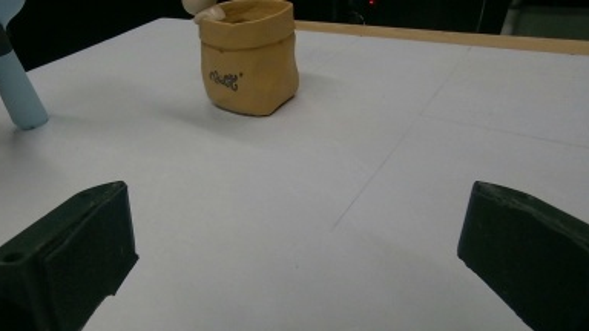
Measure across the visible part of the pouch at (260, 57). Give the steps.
True span: about 7.8 cm
Endpoints: (200, 61), (294, 55)
Span in pixels = sqrt((294 - 200)^2 + (61 - 55)^2) = 94 px
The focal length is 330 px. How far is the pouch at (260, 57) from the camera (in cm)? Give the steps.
Distance = focal length * true span / span in pixels = 330 * 7.8 / 94 = 27.4 cm
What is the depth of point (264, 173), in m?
0.223
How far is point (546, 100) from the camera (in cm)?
24.0
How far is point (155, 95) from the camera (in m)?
0.346
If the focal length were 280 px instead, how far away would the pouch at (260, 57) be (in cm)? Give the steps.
Distance = focal length * true span / span in pixels = 280 * 7.8 / 94 = 23.2 cm
